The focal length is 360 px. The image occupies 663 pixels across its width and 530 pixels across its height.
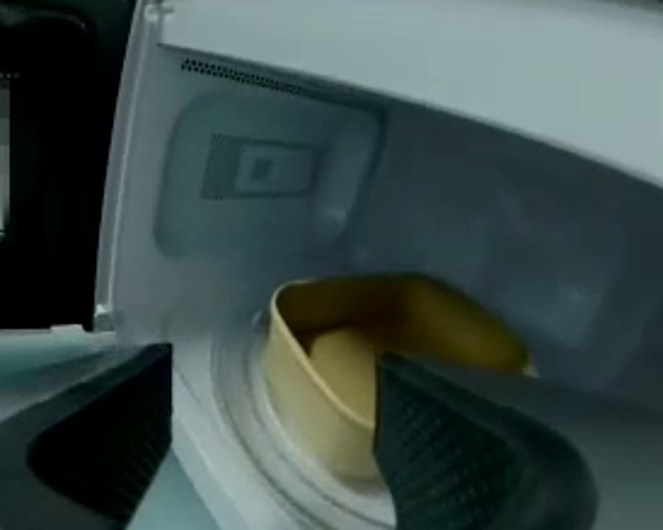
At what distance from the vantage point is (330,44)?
0.269 feet

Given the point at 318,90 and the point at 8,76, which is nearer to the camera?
the point at 8,76

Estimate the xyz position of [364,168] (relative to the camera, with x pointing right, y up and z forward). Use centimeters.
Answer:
(3.6, 10.0, 37.6)

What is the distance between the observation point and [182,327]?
0.239 meters

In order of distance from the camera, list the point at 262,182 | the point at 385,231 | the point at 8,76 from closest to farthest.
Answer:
the point at 8,76, the point at 262,182, the point at 385,231

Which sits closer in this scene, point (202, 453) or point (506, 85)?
point (506, 85)

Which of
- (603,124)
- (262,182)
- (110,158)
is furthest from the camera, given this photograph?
(262,182)

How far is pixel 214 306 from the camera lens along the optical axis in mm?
262

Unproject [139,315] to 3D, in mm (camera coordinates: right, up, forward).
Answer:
(-128, -39, 231)

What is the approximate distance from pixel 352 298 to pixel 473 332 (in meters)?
0.096

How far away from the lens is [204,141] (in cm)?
23.4

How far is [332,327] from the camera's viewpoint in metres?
0.273

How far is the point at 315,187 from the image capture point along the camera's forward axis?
0.362 m

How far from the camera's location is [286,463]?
0.617 feet

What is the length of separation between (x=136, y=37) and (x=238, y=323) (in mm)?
199

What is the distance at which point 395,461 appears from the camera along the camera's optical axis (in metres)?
0.101

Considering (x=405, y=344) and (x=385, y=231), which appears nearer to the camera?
(x=405, y=344)

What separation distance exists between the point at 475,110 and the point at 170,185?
21.2cm

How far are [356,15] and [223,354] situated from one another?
0.214 m

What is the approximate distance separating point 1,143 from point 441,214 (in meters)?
0.350

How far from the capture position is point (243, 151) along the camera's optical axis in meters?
0.268

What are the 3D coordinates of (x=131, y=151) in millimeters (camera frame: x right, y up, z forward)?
(-116, 63, 185)

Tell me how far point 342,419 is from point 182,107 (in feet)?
0.616
